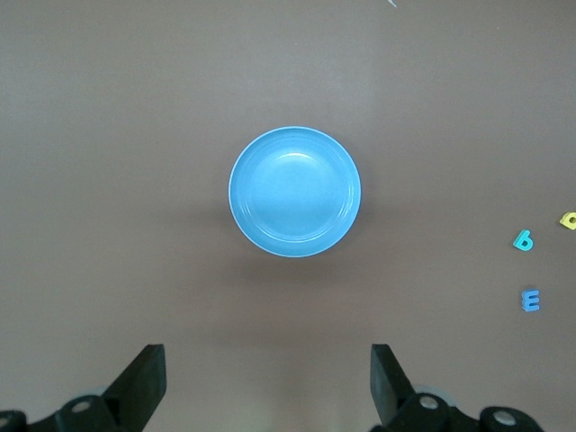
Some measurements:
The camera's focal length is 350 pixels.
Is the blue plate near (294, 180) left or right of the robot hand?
Right
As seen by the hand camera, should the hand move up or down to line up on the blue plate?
Up
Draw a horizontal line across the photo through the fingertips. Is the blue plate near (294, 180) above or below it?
Above
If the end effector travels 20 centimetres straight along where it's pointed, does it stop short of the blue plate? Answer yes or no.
Yes
